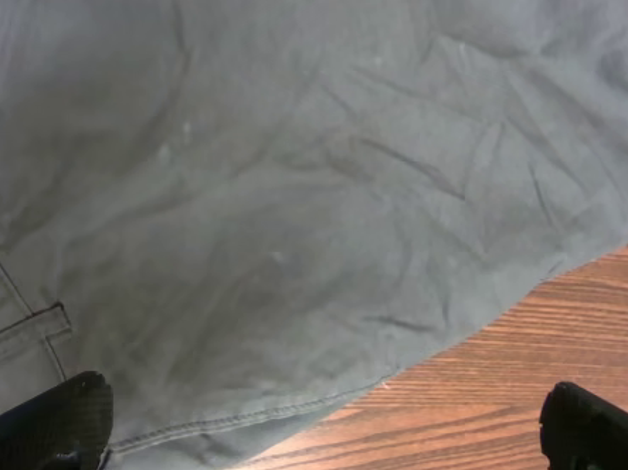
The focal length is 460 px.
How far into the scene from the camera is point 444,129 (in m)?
0.230

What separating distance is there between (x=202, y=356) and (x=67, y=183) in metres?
0.105

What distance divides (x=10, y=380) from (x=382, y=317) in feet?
0.612

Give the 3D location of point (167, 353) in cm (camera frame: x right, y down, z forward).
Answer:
(-7.4, 6.0, 23.5)

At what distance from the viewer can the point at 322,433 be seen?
273mm

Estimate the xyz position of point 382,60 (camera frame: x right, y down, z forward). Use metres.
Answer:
(0.032, -0.081, 0.213)

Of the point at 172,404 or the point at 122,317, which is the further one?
the point at 172,404

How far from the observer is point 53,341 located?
22.0 cm

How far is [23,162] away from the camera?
0.195 m

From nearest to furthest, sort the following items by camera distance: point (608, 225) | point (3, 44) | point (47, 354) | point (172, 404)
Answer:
1. point (3, 44)
2. point (47, 354)
3. point (172, 404)
4. point (608, 225)

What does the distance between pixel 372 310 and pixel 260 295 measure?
6.3 cm

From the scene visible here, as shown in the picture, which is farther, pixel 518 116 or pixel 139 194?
pixel 518 116

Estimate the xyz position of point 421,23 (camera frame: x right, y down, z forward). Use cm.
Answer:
(5.0, -9.8, 21.1)

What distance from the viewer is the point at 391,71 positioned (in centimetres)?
21.5

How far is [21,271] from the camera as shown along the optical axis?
208 mm

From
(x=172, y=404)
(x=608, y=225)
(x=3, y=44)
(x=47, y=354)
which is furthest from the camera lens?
(x=608, y=225)

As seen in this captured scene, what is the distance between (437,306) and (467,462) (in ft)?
0.417

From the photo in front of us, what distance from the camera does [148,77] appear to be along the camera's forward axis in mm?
195

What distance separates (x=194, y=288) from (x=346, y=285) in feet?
0.254

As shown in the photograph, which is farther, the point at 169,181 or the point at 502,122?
the point at 502,122

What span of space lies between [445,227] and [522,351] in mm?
108

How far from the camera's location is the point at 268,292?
0.776 ft

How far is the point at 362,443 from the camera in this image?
282mm
